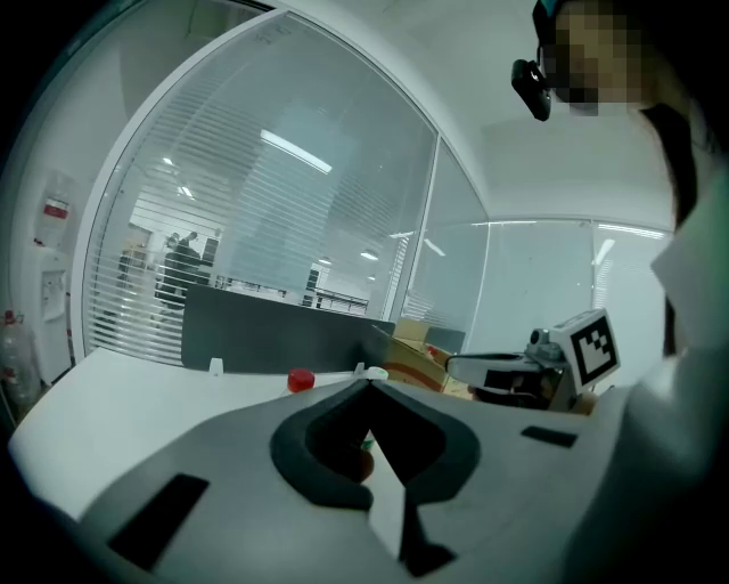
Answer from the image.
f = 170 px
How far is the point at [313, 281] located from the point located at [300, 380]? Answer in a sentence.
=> That's roughly 48.7 centimetres.
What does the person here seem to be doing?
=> They seem to be using hand-held grippers to handle items at a white table.
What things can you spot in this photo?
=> There is a black-and-white gripper, a white table, a dark partition, a small red-topped item, a cardboard box, glass walls with blinds and a water dispenser.
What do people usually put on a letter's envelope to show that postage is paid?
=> A postage stamp
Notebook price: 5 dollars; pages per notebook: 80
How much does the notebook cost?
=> 5 dollars
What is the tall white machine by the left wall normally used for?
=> It is normally used for dispensing drinking water.
